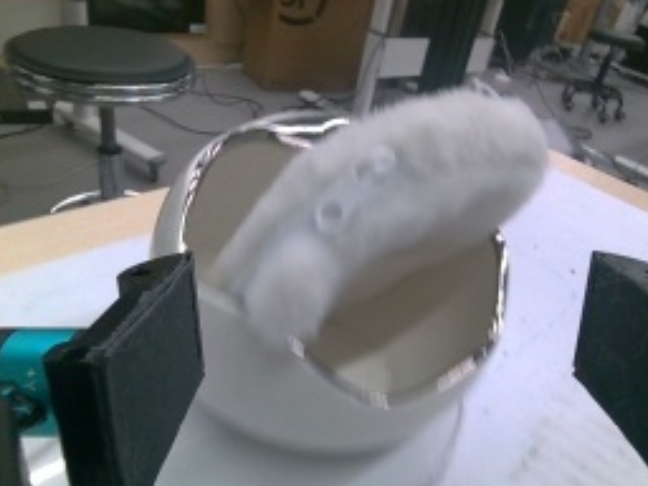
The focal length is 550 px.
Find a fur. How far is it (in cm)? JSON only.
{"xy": [411, 186], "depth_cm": 14.5}
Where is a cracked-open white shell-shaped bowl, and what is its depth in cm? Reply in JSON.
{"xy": [340, 396], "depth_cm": 16.2}
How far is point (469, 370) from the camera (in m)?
0.184
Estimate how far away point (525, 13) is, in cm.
342.9
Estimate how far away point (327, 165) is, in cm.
14.6
